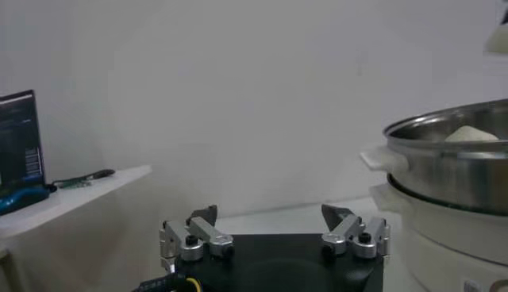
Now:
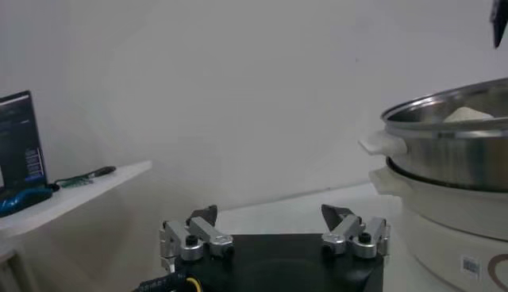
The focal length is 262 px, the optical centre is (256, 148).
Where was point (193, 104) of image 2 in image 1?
[195, 110]
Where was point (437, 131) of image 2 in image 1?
[440, 150]
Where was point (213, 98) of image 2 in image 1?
[216, 105]
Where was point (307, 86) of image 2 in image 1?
[310, 97]
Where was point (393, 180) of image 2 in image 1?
[394, 197]
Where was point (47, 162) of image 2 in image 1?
[46, 161]
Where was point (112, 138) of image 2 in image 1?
[113, 140]
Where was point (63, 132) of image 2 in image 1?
[65, 132]
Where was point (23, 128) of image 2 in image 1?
[24, 127]
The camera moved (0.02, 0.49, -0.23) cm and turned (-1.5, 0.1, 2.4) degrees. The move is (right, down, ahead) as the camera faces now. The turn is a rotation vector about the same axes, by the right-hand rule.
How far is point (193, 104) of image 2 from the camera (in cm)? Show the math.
Same point in image 1: (195, 110)
Lens distortion: small
Without the rotation = (195, 110) rotated by (1.5, -0.1, -2.4) degrees = (193, 106)
Shift in y = 106 - 104 = 2 px, too small to triangulate
Estimated depth ~ 73.2 cm
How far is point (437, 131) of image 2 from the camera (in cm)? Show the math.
Same point in image 1: (440, 150)
Lens distortion: small
Without the rotation = (440, 150) rotated by (1.5, -0.1, -2.4) degrees = (439, 135)
Shift in y = 135 - 131 = 4 px, too small to triangulate
Estimated depth ~ 27.5 cm
